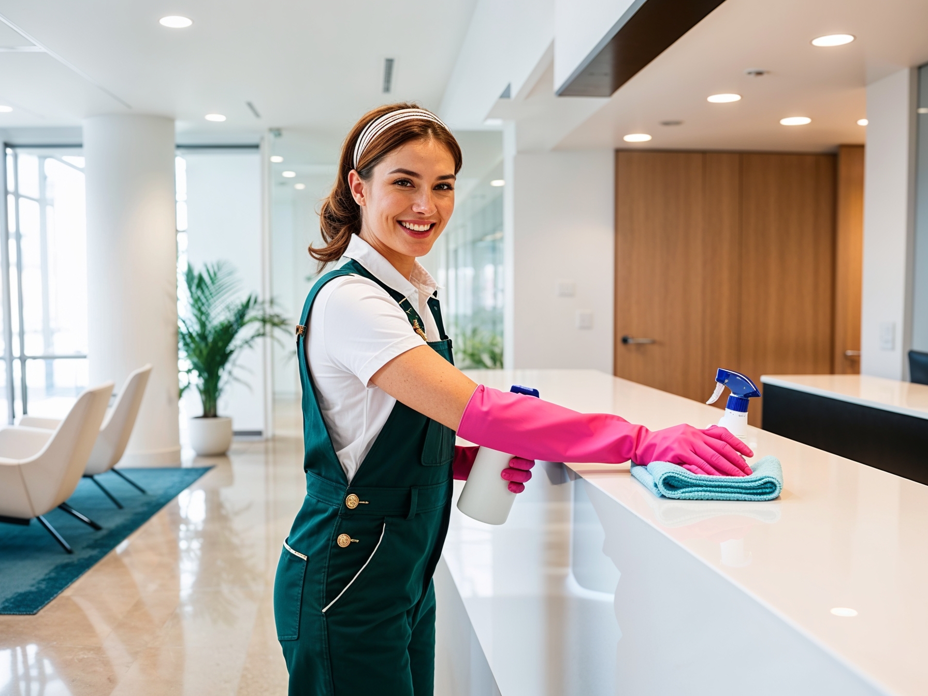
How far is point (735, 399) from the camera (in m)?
1.372
